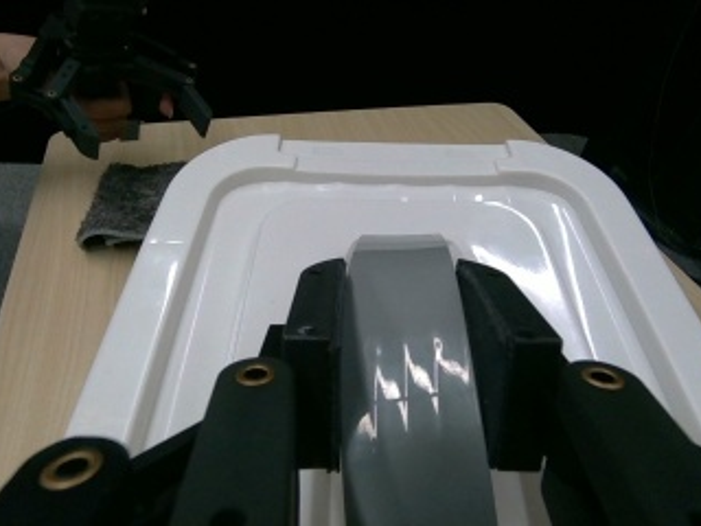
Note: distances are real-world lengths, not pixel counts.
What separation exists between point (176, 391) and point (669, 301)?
133mm

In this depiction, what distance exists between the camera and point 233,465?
2.06 inches

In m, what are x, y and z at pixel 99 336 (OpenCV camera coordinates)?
(-0.189, 0.055, 0.358)

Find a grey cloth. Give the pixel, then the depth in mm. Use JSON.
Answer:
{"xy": [123, 202], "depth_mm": 421}

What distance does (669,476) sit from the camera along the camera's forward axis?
0.170ft

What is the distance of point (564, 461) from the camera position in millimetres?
70

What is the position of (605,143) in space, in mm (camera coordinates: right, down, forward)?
(861, -403, 1596)

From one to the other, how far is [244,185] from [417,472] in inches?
5.18

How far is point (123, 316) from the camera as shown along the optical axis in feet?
0.396

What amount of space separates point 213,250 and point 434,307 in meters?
0.089

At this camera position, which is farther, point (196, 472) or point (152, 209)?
point (152, 209)

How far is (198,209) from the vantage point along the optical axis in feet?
0.535

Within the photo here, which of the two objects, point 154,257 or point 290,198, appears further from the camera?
point 290,198

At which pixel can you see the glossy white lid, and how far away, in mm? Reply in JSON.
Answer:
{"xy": [217, 253], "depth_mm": 152}

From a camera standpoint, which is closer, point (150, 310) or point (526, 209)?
point (150, 310)

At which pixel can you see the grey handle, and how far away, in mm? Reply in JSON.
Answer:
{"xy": [415, 351], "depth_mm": 82}

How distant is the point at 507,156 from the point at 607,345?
90 millimetres

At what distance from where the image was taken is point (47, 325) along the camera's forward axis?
36.2 centimetres

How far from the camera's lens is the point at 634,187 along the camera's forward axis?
63.71 inches

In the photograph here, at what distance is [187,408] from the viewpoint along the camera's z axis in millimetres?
98
